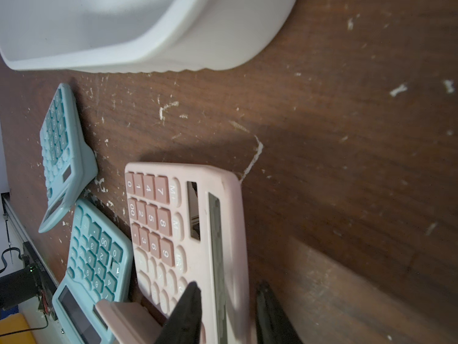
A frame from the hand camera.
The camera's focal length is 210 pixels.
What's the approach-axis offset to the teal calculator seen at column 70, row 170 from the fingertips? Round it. 14 centimeters
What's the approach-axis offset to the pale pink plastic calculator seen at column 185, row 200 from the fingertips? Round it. 4 centimeters
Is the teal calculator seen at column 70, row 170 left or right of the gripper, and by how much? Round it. 17 centimeters to the left
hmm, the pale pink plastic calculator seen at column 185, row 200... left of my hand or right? Left
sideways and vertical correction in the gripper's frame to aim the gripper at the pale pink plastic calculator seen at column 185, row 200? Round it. 3 centimeters to the left; 2 centimeters up
